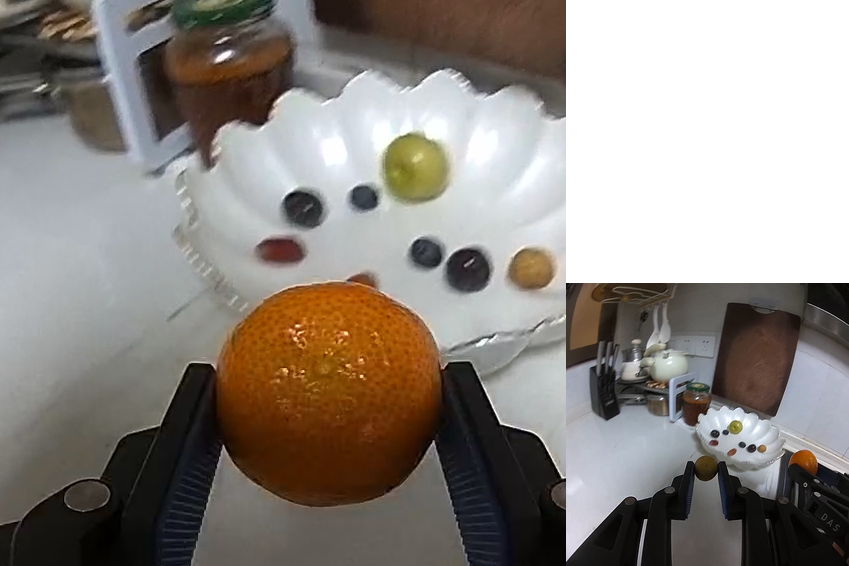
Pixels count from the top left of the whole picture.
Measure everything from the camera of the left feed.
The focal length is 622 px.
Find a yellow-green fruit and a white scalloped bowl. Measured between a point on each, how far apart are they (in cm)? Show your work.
Yellow-green fruit: pixel (413, 169), depth: about 42.1 cm
White scalloped bowl: pixel (532, 134), depth: about 43.5 cm
Gap in the image plane: about 9.5 cm
Depth gap = 43.5 - 42.1 = 1.4 cm
Straight-line distance = sqrt(gap in the image plane^2 + depth gap^2) = sqrt(9.5^2 + 1.4^2) = 9.6 cm
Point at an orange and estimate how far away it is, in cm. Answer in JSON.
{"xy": [328, 392], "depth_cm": 10.1}
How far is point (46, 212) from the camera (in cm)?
50.3
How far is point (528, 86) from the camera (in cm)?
45.0
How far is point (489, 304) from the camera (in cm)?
35.1
